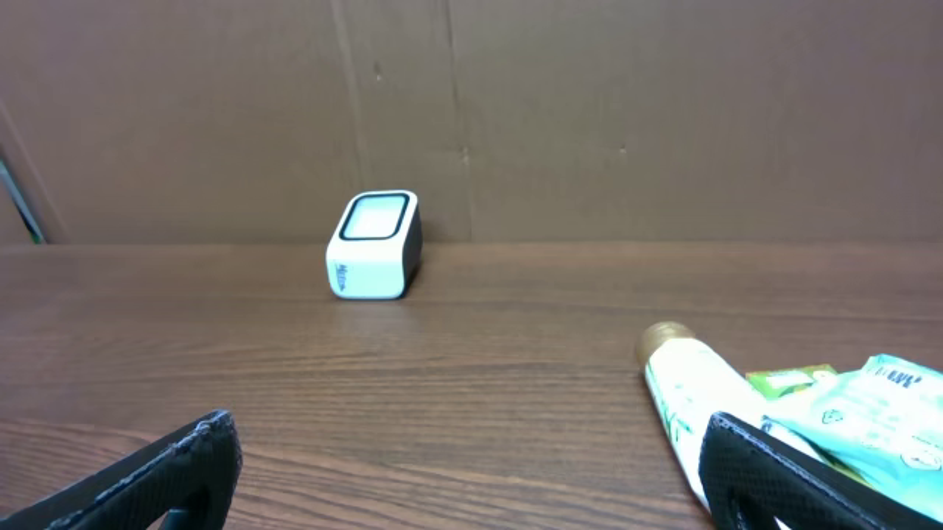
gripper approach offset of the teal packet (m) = 0.114
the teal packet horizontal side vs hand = right
